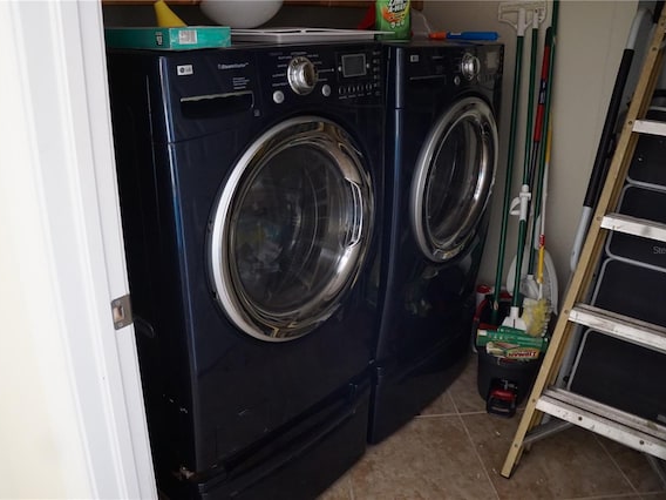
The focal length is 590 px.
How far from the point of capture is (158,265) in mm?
1138

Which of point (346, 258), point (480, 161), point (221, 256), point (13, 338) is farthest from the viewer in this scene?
point (480, 161)

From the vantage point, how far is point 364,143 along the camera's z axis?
4.54 feet

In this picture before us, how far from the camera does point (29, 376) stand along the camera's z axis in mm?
914

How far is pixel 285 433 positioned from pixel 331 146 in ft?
2.38

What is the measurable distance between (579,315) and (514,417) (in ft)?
2.03

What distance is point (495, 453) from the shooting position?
1.83 meters

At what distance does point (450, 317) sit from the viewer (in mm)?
2004

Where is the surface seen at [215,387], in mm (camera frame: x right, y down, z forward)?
(-250, 292, 1238)

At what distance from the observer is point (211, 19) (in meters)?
1.60

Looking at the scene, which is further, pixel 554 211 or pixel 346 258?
pixel 554 211

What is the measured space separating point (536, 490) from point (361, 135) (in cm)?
113

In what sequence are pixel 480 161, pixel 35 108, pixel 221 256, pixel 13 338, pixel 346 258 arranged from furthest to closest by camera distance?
1. pixel 480 161
2. pixel 346 258
3. pixel 221 256
4. pixel 13 338
5. pixel 35 108

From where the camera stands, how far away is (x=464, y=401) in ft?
6.82

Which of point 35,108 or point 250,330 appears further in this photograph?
point 250,330

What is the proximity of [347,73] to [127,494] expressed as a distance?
3.09 feet

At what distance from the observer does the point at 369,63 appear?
4.45ft

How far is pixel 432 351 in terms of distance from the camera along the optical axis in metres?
1.95

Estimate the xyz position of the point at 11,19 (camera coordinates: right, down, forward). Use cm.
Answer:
(-36, -26, 65)

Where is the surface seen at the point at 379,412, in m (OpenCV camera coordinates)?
(0.14, 0.49, 1.79)

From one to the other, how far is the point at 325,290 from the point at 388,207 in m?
0.29

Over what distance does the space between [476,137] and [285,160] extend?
0.81m

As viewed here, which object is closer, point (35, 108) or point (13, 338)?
point (35, 108)
